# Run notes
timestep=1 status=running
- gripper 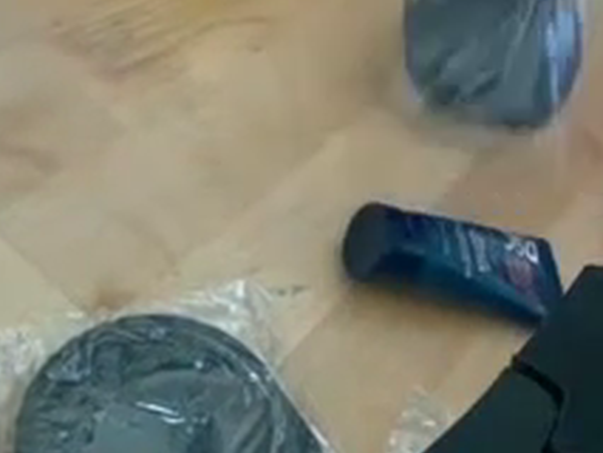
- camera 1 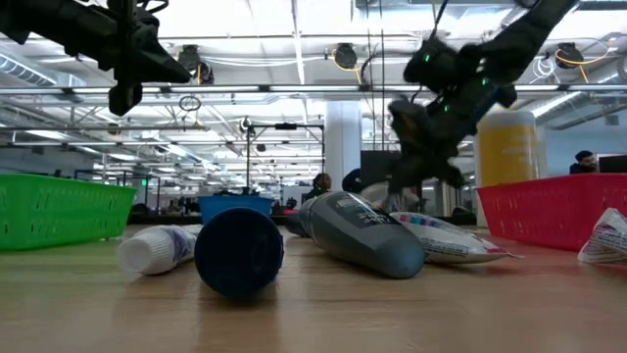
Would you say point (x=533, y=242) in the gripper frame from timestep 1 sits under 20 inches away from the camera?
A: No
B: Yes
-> B: Yes
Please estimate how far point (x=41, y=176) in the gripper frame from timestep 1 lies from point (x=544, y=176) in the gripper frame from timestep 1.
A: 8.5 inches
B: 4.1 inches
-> A: 8.5 inches
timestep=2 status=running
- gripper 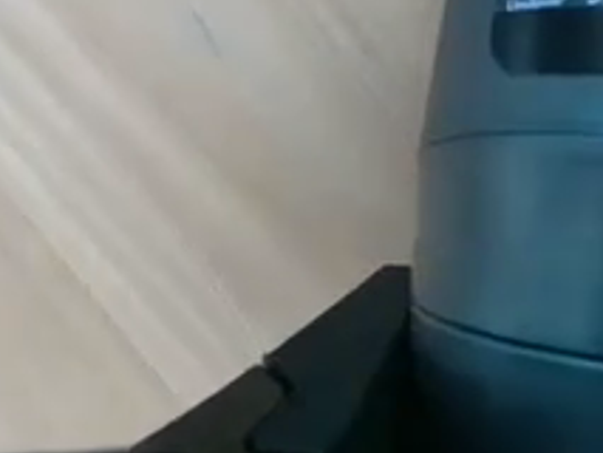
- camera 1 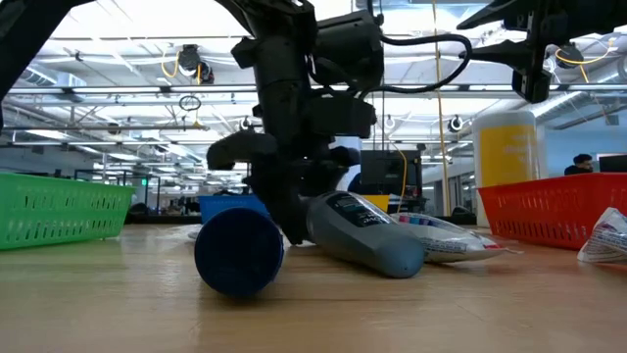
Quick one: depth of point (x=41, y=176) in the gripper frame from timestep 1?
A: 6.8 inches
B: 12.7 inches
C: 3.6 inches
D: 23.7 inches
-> B: 12.7 inches
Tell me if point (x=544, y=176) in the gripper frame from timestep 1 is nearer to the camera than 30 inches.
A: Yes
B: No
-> A: Yes
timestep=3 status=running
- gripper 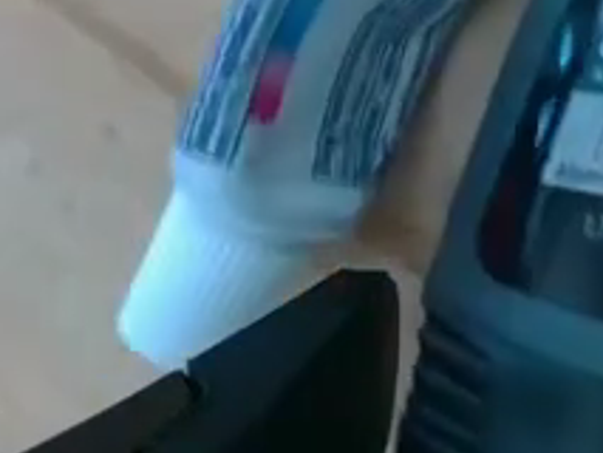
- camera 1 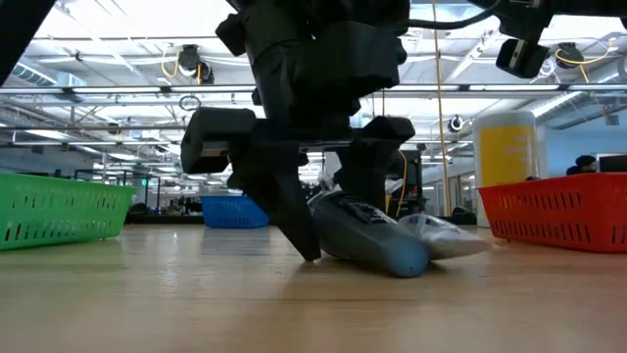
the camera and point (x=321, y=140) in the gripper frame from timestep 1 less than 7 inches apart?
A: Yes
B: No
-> B: No
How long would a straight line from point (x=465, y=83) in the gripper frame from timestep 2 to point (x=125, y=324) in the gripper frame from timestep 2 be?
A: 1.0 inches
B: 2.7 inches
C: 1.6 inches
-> B: 2.7 inches
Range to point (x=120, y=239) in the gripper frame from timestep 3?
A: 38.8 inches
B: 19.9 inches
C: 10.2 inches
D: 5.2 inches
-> D: 5.2 inches
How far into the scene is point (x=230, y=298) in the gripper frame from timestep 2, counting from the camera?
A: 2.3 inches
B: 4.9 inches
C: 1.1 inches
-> B: 4.9 inches
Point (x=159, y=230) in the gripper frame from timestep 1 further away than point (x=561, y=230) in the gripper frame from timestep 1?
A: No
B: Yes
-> A: No
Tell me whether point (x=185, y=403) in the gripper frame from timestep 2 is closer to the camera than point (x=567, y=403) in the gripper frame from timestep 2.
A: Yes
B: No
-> B: No
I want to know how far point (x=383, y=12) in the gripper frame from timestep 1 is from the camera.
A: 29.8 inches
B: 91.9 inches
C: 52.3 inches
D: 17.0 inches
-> D: 17.0 inches
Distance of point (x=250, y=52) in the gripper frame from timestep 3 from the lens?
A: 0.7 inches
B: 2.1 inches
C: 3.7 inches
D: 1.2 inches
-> C: 3.7 inches
